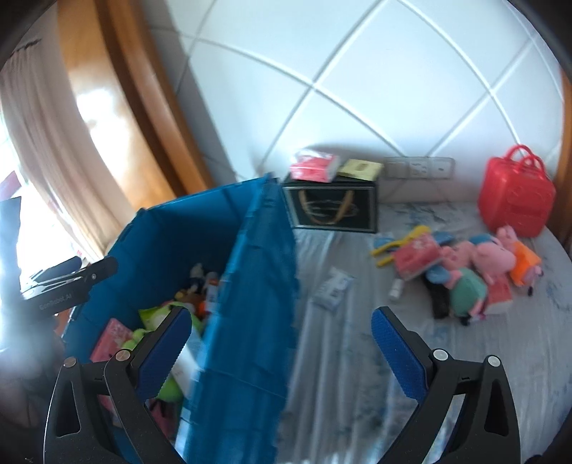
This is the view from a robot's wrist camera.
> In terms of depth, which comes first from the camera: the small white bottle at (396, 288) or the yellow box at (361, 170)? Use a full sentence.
Comparing the small white bottle at (396, 288) with the yellow box at (361, 170), the nearer to the camera is the small white bottle.
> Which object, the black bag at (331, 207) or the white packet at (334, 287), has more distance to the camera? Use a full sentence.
Comparing the white packet at (334, 287) and the black bag at (331, 207), the more distant object is the black bag.
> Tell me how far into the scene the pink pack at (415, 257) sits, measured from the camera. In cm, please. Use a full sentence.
Measured from the camera, the pink pack at (415, 257) is 44.6 cm away.
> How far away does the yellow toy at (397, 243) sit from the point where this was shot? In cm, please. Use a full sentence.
Relative to the camera, the yellow toy at (397, 243) sits at a depth of 56.2 cm.
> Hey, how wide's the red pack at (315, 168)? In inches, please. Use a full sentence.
The width across the red pack at (315, 168) works out to 5.2 in.
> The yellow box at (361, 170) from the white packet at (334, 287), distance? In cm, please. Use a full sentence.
Going straight from the yellow box at (361, 170) to the white packet at (334, 287) covers 33.4 cm.
